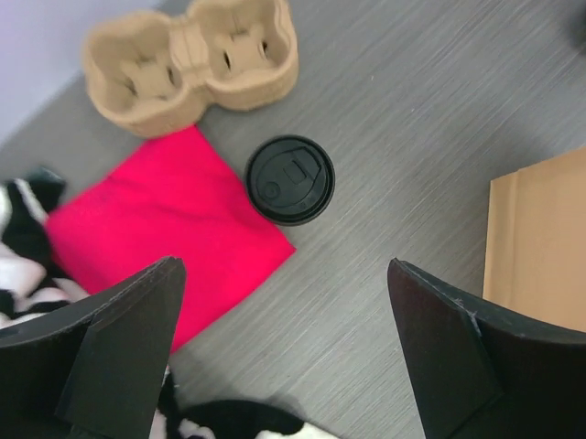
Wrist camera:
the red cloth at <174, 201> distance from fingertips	12.1 inches.
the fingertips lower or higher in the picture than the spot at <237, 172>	Lower.
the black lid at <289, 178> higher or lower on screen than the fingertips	Higher.
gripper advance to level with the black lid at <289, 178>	6.5 inches.
